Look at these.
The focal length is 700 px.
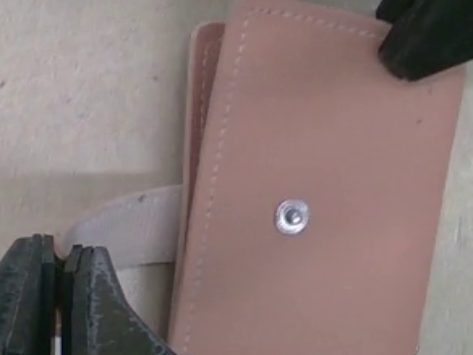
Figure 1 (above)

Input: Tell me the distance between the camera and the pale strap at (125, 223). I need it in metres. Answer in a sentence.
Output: Measured from the camera, the pale strap at (125, 223) is 0.185 meters away.
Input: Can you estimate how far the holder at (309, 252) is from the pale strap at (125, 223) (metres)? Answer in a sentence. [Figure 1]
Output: The estimated distance from the holder at (309, 252) to the pale strap at (125, 223) is 0.048 meters.
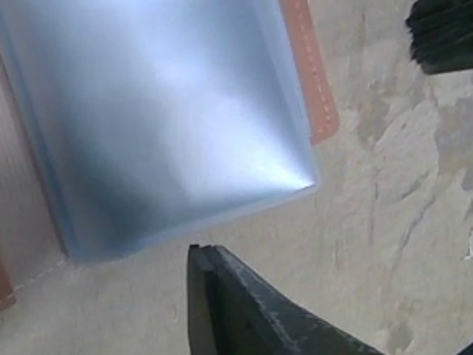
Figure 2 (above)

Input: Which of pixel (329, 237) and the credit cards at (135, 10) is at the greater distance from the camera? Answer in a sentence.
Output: Of pixel (329, 237) and the credit cards at (135, 10), the one sitting further away is pixel (329, 237).
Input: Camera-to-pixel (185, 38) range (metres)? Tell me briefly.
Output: Looking through the camera, pixel (185, 38) is about 0.164 meters away.
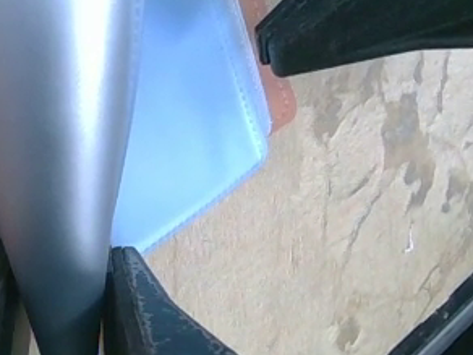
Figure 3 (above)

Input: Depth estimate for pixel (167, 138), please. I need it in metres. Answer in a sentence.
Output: Relative to the camera, pixel (167, 138) sits at a depth of 0.159 meters.
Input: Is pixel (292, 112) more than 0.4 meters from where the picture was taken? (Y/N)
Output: N.
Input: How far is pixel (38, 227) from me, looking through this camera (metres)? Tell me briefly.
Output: Measured from the camera, pixel (38, 227) is 0.108 meters away.
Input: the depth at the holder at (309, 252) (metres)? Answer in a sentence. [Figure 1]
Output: From where the picture was taken, the holder at (309, 252) is about 0.188 meters away.
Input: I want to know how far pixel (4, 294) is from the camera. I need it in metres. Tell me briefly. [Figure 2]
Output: The z-distance from the camera to pixel (4, 294) is 0.161 meters.
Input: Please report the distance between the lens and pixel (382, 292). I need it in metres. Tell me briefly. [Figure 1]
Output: The camera sees pixel (382, 292) at a depth of 0.197 meters.
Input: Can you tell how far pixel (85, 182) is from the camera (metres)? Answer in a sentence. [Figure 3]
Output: From where the picture was taken, pixel (85, 182) is about 0.108 meters away.
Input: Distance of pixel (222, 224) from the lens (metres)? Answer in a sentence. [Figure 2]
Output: Seen from the camera, pixel (222, 224) lies at a depth of 0.203 meters.
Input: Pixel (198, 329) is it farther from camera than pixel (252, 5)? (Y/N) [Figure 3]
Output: N.
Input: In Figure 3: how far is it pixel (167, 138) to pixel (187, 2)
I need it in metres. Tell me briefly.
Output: From pixel (167, 138) to pixel (187, 2) it is 0.031 meters.
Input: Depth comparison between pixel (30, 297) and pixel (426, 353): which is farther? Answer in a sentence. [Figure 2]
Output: Between pixel (30, 297) and pixel (426, 353), the object deeper in the scene is pixel (426, 353).
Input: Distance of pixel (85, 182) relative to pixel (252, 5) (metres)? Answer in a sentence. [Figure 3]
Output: The actual distance between pixel (252, 5) and pixel (85, 182) is close to 0.100 meters.
